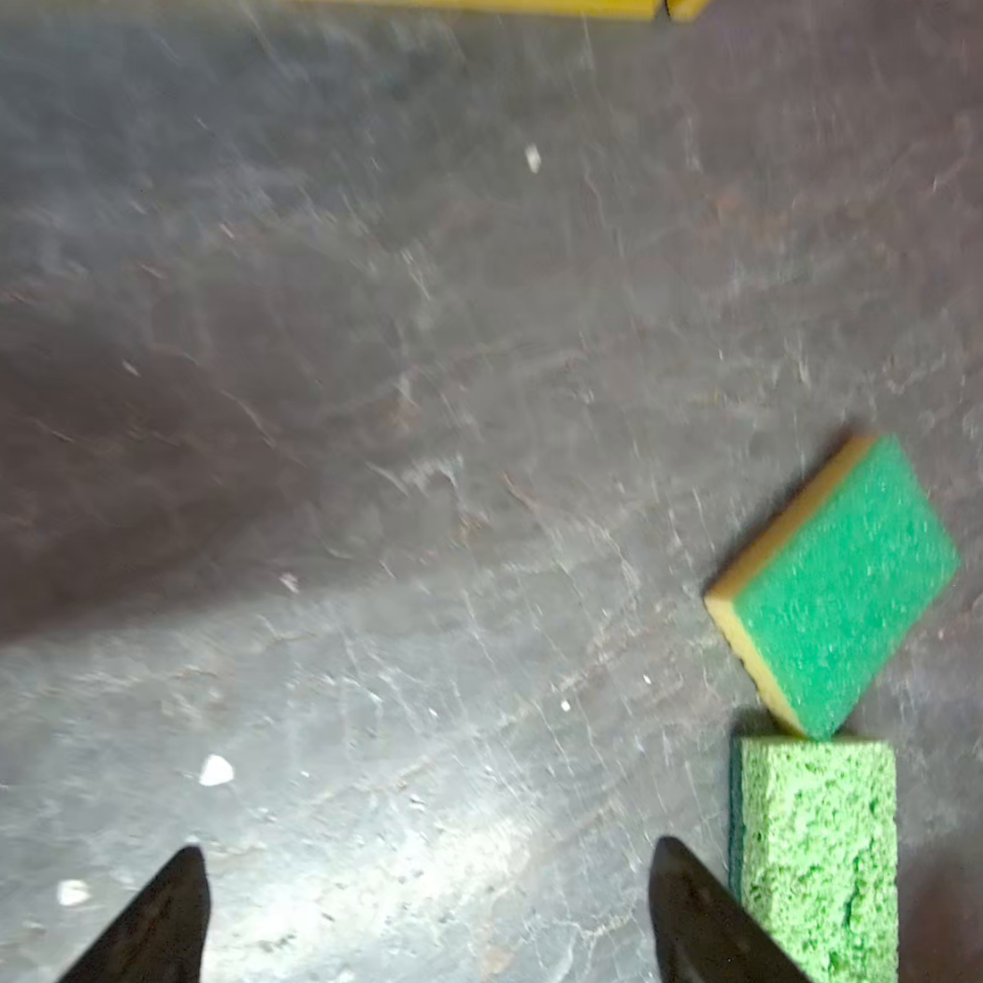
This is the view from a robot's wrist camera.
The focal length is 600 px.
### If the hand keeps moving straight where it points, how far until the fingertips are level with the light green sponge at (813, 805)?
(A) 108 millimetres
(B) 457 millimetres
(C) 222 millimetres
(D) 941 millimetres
A

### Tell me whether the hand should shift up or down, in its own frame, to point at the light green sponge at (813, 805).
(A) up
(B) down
B

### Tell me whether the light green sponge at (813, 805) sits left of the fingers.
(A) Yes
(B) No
B

